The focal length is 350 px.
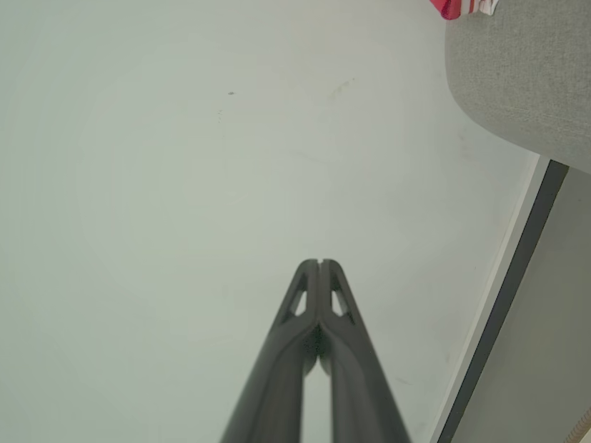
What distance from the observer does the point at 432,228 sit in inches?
25.35

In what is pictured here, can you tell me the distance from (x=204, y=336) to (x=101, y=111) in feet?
1.52

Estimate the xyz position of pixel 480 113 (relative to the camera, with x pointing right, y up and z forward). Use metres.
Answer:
(0.187, 0.110, 0.347)

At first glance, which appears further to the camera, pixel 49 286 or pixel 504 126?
pixel 49 286

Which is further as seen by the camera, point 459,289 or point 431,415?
point 431,415

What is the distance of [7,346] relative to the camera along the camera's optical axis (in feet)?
2.49

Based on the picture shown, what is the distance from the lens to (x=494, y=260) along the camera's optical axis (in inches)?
26.32

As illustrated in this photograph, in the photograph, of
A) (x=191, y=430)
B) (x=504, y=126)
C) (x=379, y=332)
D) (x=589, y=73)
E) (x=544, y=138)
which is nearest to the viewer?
(x=589, y=73)

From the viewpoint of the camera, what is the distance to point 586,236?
54.9 centimetres

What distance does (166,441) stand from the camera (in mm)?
879

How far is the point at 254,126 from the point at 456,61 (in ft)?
1.05

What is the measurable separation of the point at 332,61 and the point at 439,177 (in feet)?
0.86

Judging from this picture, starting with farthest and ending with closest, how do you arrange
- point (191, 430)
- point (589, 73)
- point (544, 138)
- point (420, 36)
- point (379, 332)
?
1. point (191, 430)
2. point (379, 332)
3. point (420, 36)
4. point (544, 138)
5. point (589, 73)

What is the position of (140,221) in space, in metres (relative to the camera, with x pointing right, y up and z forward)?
(-0.280, -0.001, 0.647)

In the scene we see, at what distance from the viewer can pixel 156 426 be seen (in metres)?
0.86

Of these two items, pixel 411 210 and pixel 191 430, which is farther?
pixel 191 430

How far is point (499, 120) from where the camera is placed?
31.4 centimetres

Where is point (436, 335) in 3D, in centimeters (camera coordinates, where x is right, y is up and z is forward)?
(31.2, -25.5, 74.3)

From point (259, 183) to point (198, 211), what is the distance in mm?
121

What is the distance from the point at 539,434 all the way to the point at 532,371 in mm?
118

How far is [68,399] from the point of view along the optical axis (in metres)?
0.82

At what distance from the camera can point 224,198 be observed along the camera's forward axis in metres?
0.63

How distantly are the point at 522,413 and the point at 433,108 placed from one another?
0.64 metres
